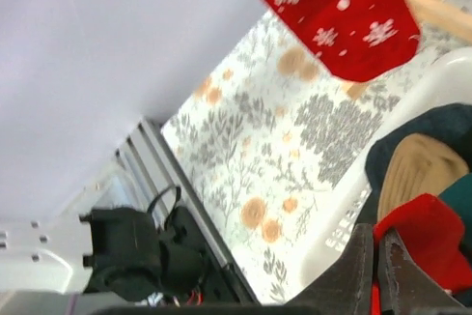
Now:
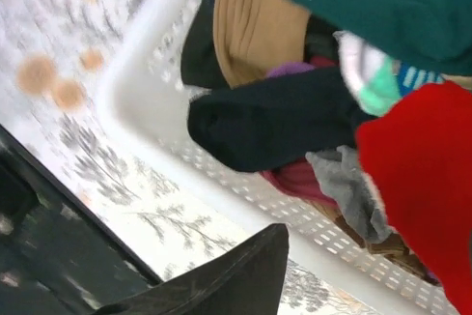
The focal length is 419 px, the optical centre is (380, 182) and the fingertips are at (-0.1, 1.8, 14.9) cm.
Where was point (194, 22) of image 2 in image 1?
[364, 206]
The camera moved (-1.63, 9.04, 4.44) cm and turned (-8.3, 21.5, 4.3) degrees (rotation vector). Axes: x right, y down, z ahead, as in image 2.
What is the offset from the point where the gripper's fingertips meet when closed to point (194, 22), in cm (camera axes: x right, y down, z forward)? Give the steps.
In image 1: (364, 206)
Lens distortion: small
Without the rotation = (364, 206) rotated by (8.3, -21.5, -4.3) degrees = (196, 152)
Parallax in y = 152 − 22 = 130 px
Pixels from centre = 152 − 182 = -30 px
Depth = (focal length × move down − pixels from centre × move ahead) / parallax = (419 × 9.04 − (-30) × 4.44) / 130 = (3787.76 − (-133.2)) / 130 = 3920.96 / 130 = 30.2 cm
Right of the camera = (x − centre x) × depth / focal length = (194 − 380) × 30.2 / 419 = -13.4 cm
Down from the camera = (y − centre y) × depth / focal length = (22 − 182) × 30.2 / 419 = -11.5 cm
Offset = (right, down, depth) − fingertips = (-13.4, -11.5, 30.2) − (-0.1, 1.8, 14.9) = (-13.3, -13.3, 15.3) cm
Would the fingertips close on that exact spot? no
